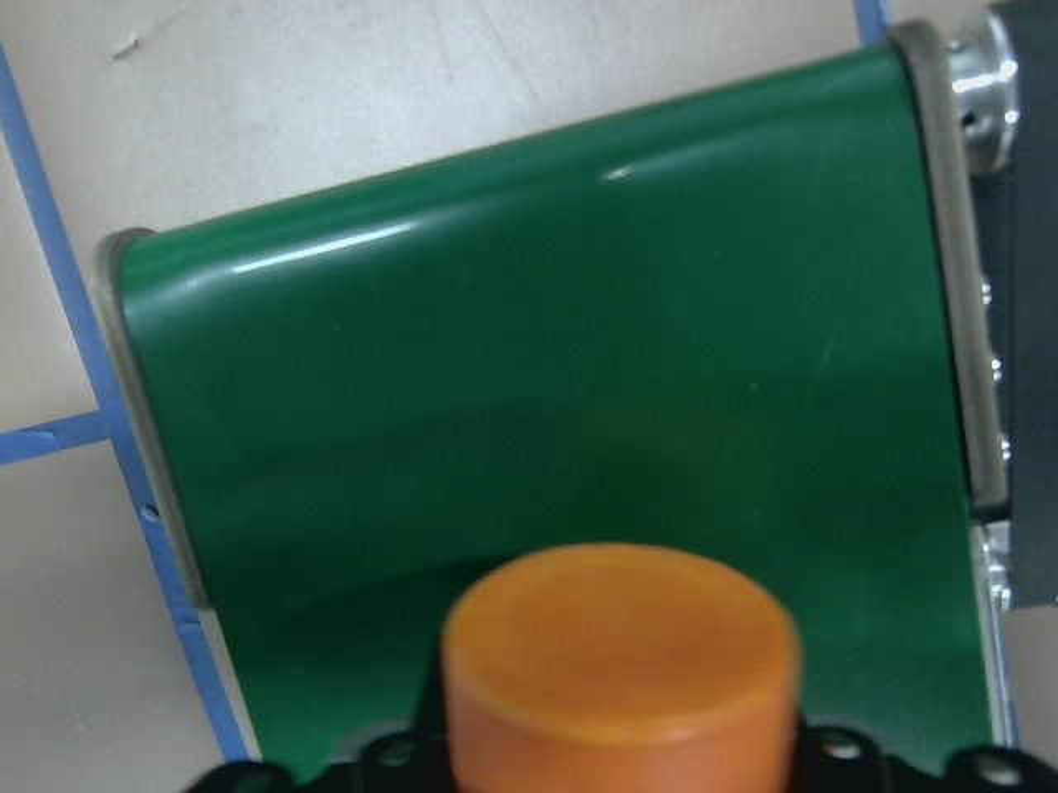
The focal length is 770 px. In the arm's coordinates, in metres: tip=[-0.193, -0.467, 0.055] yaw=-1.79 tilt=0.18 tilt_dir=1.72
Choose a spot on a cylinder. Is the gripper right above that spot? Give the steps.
Cylinder: pixel (612, 668)
Going straight down, the gripper lands at: (592, 674)
Offset right in the picture ≈ 0.007 m
Offset up in the picture ≈ 0.022 m
Picture right, in the arm's axes = (cos(yaw), sin(yaw)) = (cos(-1.79), sin(-1.79)) = (-0.217, -0.976)
Picture up, in the arm's axes = (-sin(yaw), cos(yaw)) = (0.976, -0.217)
Move = offset right × picture right + offset up × picture up = 0.007 × (-0.217, -0.976) + 0.022 × (0.976, -0.217) = (0.020, -0.012) m
Target = tip + move = (-0.193, -0.467) + (0.020, -0.012) = (-0.173, -0.479) m
Distance to move = √(0.020² + (-0.012)²) = 0.023 m
Lined up (within 0.02 m)? 0.023 ≥ 0.02, so no
